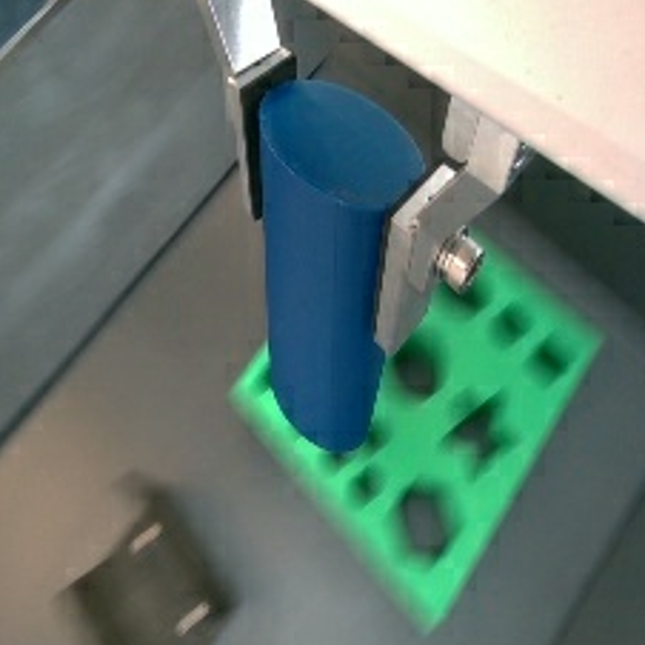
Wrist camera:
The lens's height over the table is 0.441 meters.
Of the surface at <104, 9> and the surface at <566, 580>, the surface at <566, 580> is lower.
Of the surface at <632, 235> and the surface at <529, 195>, the surface at <632, 235> is higher.
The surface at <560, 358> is 0.042 meters above the table.
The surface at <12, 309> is 0.052 meters above the table.
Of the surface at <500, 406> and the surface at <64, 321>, the surface at <64, 321> is lower.
